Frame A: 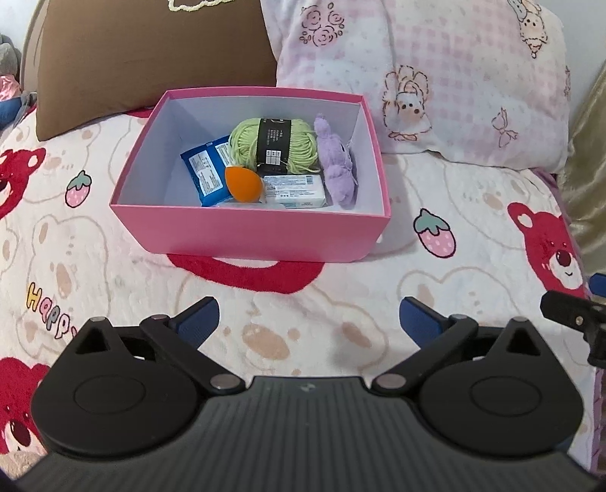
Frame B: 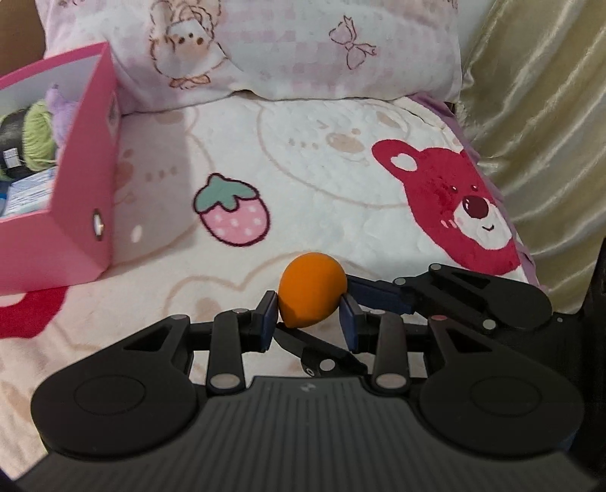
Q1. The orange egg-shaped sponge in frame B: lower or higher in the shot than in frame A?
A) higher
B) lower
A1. B

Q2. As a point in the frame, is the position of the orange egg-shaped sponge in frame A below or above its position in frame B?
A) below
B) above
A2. B

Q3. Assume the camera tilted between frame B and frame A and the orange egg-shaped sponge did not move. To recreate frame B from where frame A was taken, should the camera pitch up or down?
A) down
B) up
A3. B

